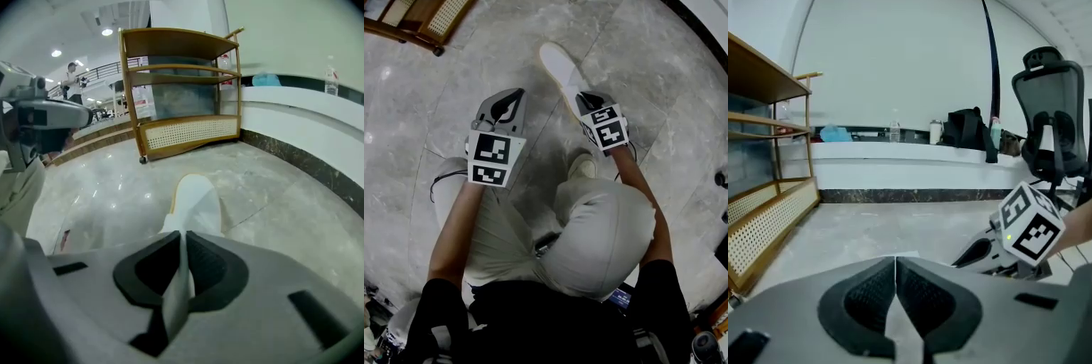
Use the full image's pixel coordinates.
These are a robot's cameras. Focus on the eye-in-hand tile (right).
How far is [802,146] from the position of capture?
2.150 feet

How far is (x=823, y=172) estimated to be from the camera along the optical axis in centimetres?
73.9

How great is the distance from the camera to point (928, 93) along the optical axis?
955mm

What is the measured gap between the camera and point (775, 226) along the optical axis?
319mm

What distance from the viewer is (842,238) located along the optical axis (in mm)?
484

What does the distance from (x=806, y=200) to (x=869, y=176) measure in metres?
0.40

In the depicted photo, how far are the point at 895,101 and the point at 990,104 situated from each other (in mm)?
910

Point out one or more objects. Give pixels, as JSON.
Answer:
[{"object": "black office chair", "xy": [1052, 111]}]

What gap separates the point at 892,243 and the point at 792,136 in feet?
3.05

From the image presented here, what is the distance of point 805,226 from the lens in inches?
20.26

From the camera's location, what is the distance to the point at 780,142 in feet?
2.02

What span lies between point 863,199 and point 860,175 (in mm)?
163

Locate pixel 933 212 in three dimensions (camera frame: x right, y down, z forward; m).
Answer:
(0.147, 0.188, 0.811)

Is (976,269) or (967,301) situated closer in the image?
(967,301)

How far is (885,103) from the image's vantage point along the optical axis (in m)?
0.89

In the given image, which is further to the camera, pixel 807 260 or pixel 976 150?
pixel 976 150

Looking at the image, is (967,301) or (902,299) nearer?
(967,301)

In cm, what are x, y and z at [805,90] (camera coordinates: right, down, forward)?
(-53.5, -49.9, 50.8)
